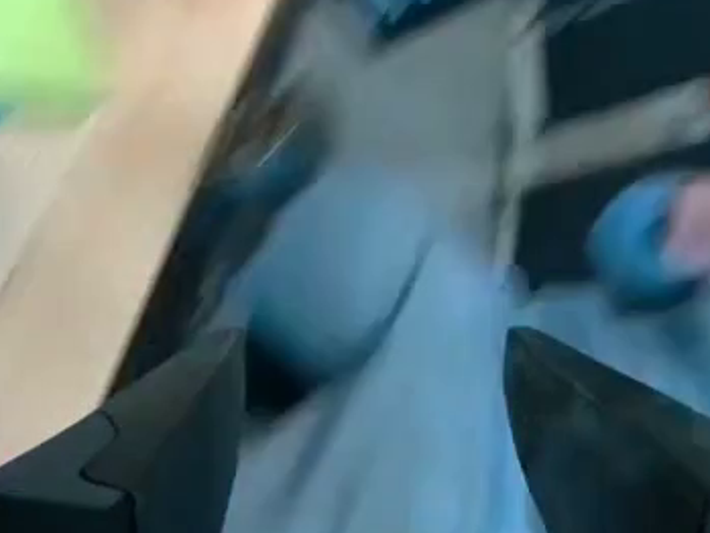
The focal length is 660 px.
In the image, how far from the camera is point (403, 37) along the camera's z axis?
2.391ft

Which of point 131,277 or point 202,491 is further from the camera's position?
point 131,277

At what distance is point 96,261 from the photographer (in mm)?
253

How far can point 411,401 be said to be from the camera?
53.0 cm

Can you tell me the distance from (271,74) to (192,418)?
1.000ft

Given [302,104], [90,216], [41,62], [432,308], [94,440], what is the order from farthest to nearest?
[432,308], [302,104], [90,216], [41,62], [94,440]

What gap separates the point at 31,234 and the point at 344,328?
402 mm

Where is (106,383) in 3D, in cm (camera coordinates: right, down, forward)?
(-9.5, 4.4, 24.7)

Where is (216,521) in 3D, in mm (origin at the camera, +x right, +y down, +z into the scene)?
(-18, 34, 88)

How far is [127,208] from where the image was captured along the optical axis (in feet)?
0.877

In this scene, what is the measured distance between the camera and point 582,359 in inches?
3.72

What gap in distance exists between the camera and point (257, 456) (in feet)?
1.628

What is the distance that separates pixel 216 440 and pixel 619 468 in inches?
1.90

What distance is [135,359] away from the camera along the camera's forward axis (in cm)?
25.7

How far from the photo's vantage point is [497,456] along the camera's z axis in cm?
53.2

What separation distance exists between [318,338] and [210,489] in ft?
1.757

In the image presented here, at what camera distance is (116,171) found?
26.7 cm

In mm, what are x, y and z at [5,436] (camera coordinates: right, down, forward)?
(-117, 57, 216)

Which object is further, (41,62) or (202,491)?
(41,62)

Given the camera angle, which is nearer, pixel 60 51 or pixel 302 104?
pixel 60 51

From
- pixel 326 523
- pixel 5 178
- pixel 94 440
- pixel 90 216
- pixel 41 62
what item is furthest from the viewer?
pixel 326 523

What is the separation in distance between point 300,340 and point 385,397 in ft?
0.402

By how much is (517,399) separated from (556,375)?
0.014 metres
